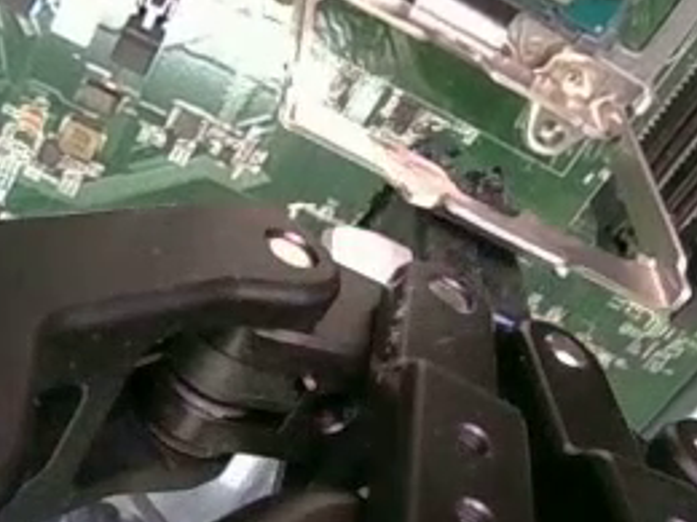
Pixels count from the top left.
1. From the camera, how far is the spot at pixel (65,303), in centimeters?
8.7 centimeters
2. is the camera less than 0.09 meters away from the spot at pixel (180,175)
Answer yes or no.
no
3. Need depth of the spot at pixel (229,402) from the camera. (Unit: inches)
4.3 inches
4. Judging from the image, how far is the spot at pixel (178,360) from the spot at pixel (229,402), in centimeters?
0.7 centimeters
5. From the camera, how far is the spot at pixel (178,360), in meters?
0.107 meters
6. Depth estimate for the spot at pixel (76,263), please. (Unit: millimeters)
93 millimeters
